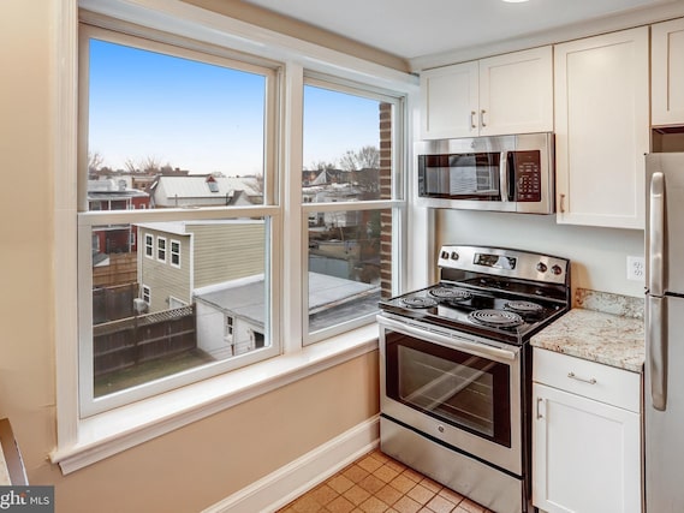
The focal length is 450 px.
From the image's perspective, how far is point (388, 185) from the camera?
2.95 meters

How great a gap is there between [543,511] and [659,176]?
1517 millimetres

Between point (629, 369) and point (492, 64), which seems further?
point (492, 64)

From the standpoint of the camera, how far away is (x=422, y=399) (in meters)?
2.35

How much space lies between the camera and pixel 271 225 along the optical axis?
7.44 feet

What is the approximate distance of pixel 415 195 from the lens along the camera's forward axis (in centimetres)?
274

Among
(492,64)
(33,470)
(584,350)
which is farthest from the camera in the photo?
(492,64)

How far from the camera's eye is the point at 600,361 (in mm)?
1766

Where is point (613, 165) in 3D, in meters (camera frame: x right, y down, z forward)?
(1.24, -0.42, 2.02)

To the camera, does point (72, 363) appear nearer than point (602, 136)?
Yes

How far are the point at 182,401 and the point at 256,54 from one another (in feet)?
5.15

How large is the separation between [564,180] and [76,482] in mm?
2368

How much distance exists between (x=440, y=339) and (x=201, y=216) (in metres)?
1.26

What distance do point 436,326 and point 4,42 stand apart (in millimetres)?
1970

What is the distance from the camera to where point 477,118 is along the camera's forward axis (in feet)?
7.98

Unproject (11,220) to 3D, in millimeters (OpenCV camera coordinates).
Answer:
(-1006, -110, 1407)

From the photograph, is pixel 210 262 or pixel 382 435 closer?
pixel 210 262

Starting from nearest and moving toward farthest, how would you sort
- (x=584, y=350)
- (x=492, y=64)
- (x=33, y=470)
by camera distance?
(x=33, y=470) → (x=584, y=350) → (x=492, y=64)

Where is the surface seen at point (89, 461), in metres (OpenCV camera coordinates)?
(-0.87, 0.71, 1.58)

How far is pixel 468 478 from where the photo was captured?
216 cm

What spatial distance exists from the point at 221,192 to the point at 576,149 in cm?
169

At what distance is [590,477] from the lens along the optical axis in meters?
1.82

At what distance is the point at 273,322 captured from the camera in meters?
2.32
